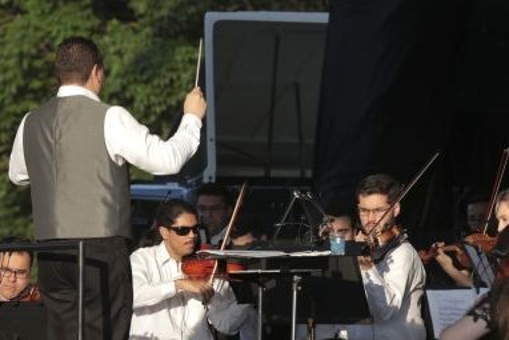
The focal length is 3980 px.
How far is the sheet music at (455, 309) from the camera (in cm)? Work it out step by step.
Opposite edges: (425, 291), (487, 291)
Actual span ≈ 27.0 cm
Span in the image = 487 - 425 = 62 px
Distance from the camera = focal length × actual span / span in the image = 3980 × 27.0 / 62 = 1733.2 cm
